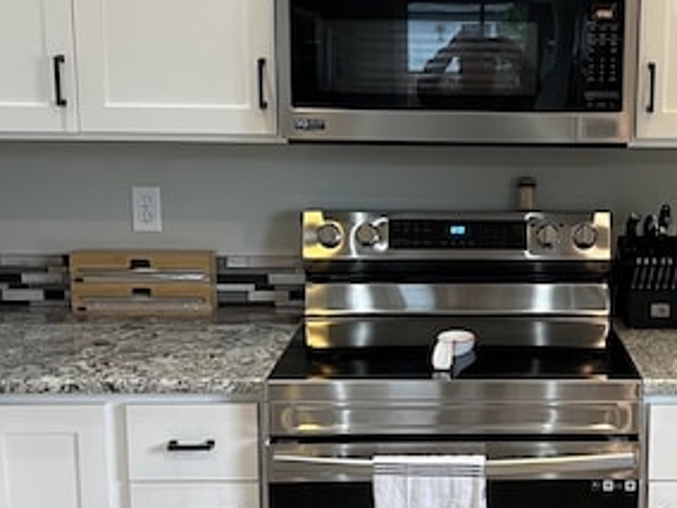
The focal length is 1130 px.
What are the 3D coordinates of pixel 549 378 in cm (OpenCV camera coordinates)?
(41, 24, 218)

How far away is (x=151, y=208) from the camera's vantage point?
2845 millimetres

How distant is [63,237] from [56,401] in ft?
2.20

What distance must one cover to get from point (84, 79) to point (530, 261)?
1.03 meters

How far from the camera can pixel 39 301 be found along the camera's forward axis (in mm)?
2908

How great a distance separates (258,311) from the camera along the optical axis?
282 centimetres

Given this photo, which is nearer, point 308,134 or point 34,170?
point 308,134

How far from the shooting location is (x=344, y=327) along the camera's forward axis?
2.51 m

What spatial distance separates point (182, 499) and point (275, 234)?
75 cm

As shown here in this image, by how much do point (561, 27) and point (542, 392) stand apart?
74cm

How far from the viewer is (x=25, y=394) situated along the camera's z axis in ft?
7.57

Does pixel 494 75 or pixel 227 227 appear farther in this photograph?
pixel 227 227

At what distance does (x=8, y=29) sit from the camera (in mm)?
2498

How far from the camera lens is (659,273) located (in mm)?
2501

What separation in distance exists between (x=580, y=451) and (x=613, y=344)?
340 mm

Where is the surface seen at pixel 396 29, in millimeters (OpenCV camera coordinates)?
(122, -460, 2322)

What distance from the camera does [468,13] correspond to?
7.53 ft

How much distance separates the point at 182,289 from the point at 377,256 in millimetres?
529

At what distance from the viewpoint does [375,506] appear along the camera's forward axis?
2184mm

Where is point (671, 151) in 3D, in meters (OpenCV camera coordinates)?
(0.81, -0.25, 2.67)
